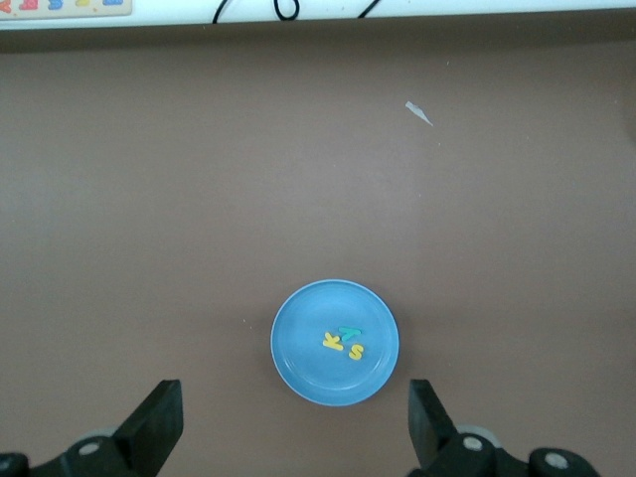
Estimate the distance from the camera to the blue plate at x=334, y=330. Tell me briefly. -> About 613 millimeters from the camera.
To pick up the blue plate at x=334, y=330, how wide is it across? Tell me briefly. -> The blue plate at x=334, y=330: about 198 millimeters.
